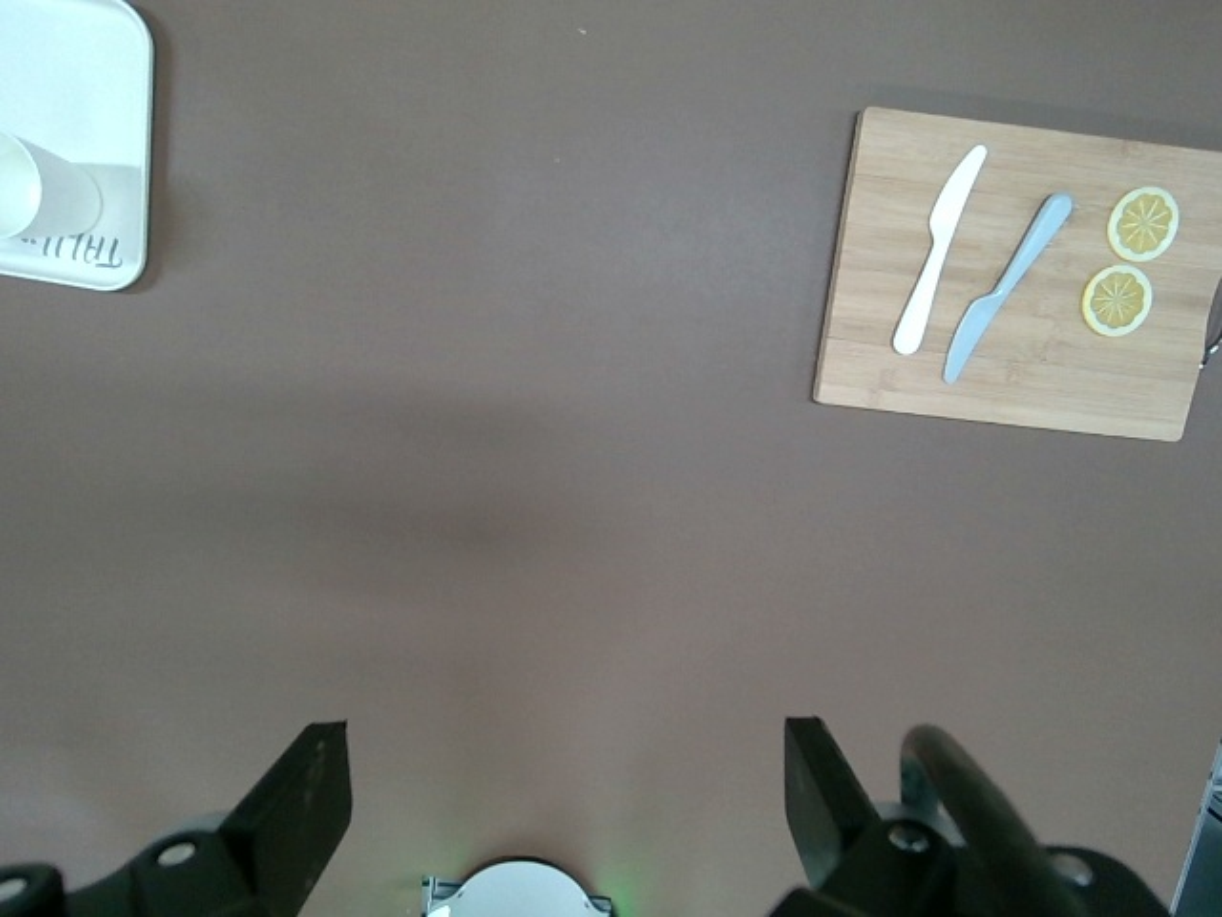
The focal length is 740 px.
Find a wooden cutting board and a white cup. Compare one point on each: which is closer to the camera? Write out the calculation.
Wooden cutting board: pixel (1041, 371), depth ≈ 63.6 cm
White cup: pixel (48, 195), depth ≈ 54.8 cm
Compare the depths: 54.8 < 63.6
Closer: white cup
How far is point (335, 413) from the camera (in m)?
0.634
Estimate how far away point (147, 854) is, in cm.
10.2
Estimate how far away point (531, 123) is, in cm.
59.2
